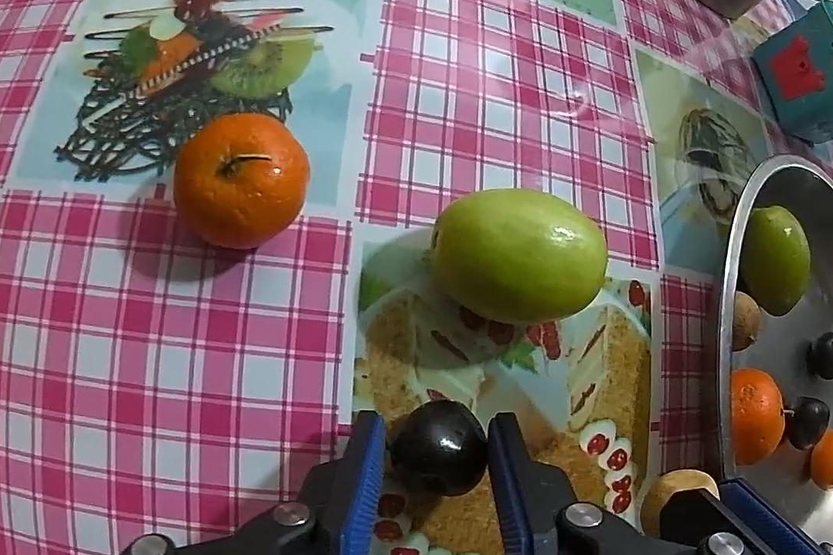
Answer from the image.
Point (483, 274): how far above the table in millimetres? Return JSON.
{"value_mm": 29}

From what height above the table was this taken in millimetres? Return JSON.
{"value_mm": 137}

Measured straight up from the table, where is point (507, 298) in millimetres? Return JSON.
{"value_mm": 27}

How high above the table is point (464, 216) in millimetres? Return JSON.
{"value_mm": 29}

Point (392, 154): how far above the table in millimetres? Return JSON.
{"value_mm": 0}

